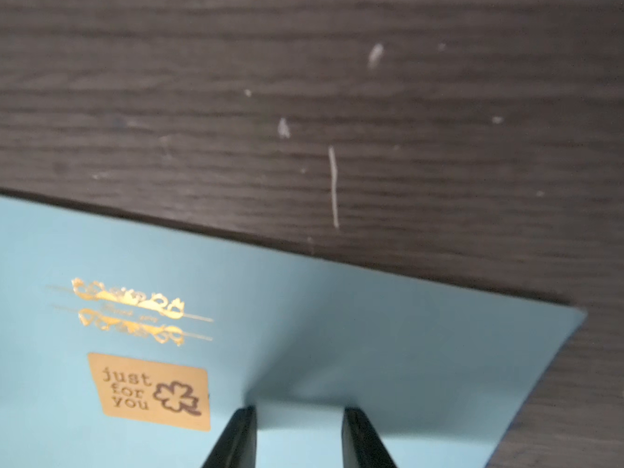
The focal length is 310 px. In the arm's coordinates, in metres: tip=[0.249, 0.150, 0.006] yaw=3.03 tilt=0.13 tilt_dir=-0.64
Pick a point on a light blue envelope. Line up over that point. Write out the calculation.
Light blue envelope: pixel (309, 337)
Where the gripper would land: (309, 423)
Gap right in the image ≈ 0.001 m
Gap up in the image ≈ 0.031 m
Image right, in the arm's axes = (cos(yaw), sin(yaw)) = (cos(3.03), sin(3.03)) = (-0.994, 0.111)
Image up, in the arm's axes = (-sin(yaw), cos(yaw)) = (-0.111, -0.994)
Move = gap right · image right + gap up · image up = 0.001 · (-0.994, 0.111) + 0.031 · (-0.111, -0.994) = (-0.004, -0.031) m
Goal = tip + move = (0.249, 0.150) + (-0.004, -0.031) = (0.245, 0.119) m
Distance to move = √((-0.004)² + (-0.031)²) = 0.031 m
Lined up to begin with (within 0.02 m)? 0.031 ≥ 0.02, so no
